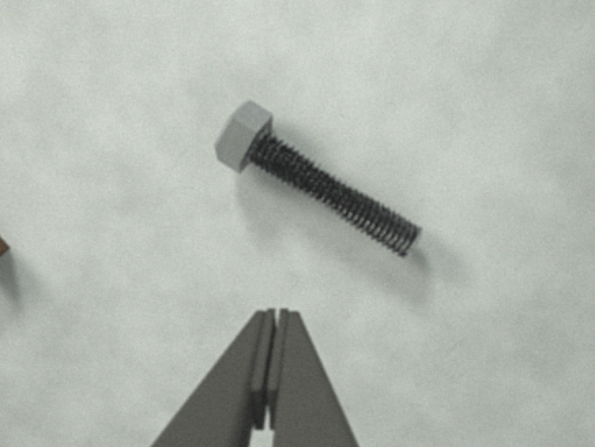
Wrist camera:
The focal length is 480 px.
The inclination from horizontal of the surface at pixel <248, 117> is 59 degrees.
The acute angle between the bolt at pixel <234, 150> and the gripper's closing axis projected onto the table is 31 degrees.
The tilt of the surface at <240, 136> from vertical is 90 degrees.
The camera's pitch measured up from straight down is 20 degrees.
